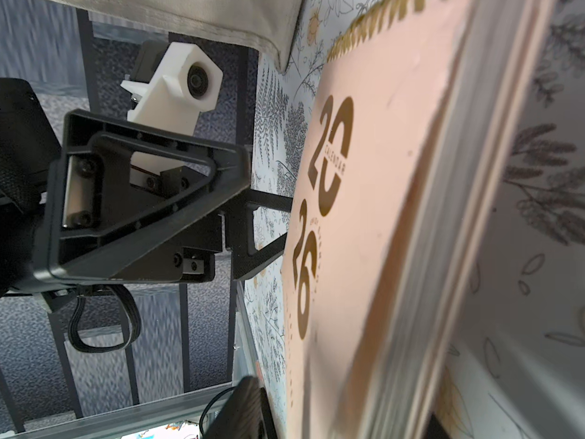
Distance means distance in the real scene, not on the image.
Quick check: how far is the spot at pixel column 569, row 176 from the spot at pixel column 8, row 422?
32.0 inches
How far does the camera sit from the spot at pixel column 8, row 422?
22.9 inches
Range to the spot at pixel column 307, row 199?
5.9 inches
